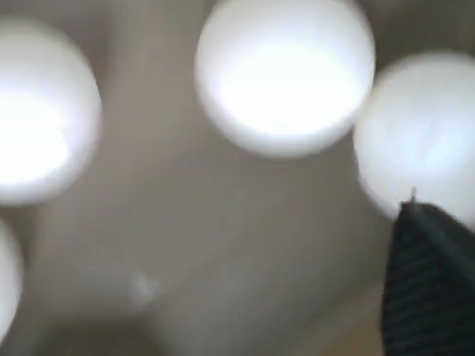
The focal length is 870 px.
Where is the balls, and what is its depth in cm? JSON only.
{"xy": [284, 62], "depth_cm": 18.8}
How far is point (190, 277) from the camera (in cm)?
22.6
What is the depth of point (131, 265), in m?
0.226
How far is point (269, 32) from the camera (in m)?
0.189
